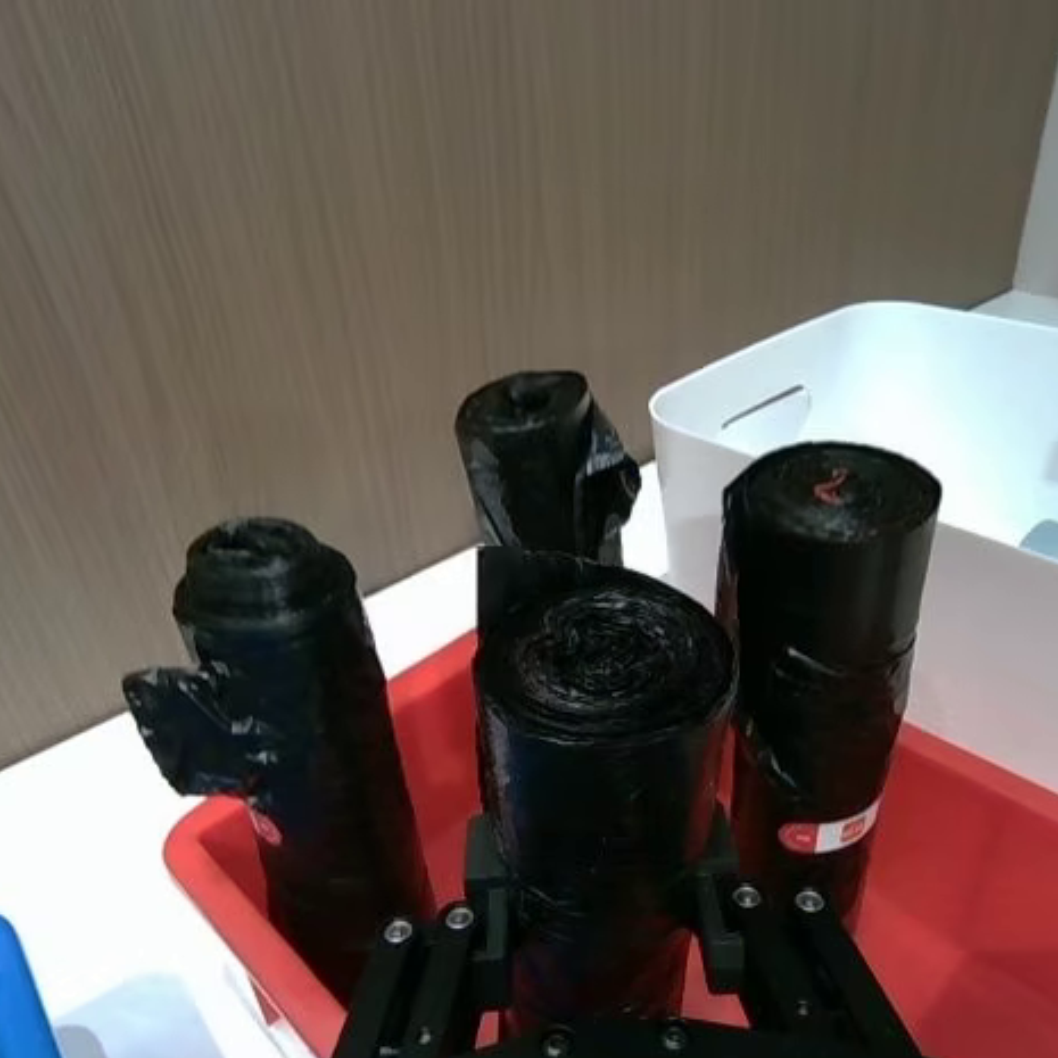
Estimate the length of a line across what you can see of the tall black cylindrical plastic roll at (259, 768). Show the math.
Physical size ~ 5.0 cm
Endpoints: (182, 791), (392, 730)
Apparent size = sqrt((392 - 182)**2 + (791 - 730)**2) = 219 px
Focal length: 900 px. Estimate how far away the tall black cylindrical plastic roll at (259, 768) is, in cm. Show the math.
Depth = focal length * physical size / apparent size = 900 * 5.0 / 219 = 20.5 cm
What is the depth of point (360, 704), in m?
0.21
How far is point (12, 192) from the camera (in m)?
0.31
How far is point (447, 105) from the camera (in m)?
0.40
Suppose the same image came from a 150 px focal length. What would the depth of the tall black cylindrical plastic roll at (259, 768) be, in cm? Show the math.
Depth = focal length * physical size / apparent size = 150 * 5.0 / 219 = 3.4 cm
